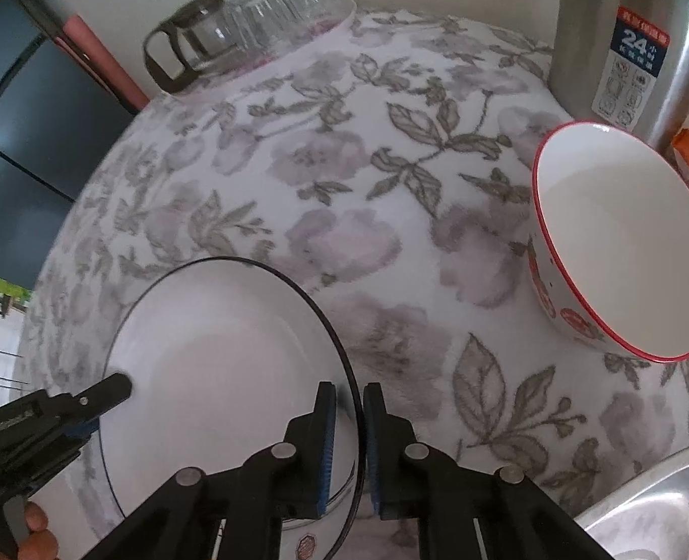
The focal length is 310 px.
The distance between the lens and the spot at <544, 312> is 134 mm.
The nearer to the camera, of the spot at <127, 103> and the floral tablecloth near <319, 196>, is the floral tablecloth near <319, 196>.
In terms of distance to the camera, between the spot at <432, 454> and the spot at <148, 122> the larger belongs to the spot at <148, 122>.
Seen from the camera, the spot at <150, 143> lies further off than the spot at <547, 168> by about 190 mm.
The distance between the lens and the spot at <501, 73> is 200 mm.
